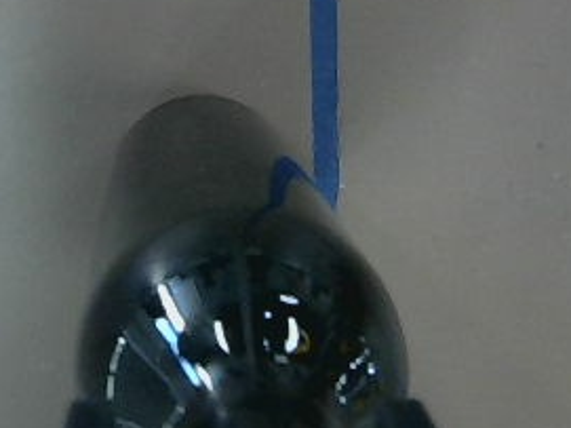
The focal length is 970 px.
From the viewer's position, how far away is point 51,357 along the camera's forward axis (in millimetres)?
372

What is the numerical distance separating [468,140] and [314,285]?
17.9 cm

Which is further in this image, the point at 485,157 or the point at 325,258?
the point at 485,157

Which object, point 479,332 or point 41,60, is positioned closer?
point 41,60

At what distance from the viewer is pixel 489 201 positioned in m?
0.378

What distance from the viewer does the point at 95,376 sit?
0.674ft

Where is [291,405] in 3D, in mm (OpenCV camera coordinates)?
(1, 35, 185)

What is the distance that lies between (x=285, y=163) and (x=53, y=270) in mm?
117

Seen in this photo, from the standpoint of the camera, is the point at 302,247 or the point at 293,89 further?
the point at 293,89

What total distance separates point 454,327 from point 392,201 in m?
0.058

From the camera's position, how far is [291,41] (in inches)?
13.67

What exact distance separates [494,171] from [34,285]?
0.579ft

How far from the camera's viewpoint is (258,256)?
207mm

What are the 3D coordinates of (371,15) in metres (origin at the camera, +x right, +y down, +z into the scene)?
(0.031, -0.071, 0.349)

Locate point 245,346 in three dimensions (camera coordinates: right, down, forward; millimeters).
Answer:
(-8, 26, 195)

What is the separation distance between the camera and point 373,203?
0.371 meters

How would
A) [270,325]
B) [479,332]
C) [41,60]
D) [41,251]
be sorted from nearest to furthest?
[270,325] → [41,60] → [41,251] → [479,332]

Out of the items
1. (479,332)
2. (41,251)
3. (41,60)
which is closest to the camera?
(41,60)

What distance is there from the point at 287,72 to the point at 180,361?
6.91 inches

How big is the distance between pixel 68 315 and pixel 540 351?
0.601 ft

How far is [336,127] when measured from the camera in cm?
36.0

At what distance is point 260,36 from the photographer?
34.5 cm

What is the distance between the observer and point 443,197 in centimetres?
37.5
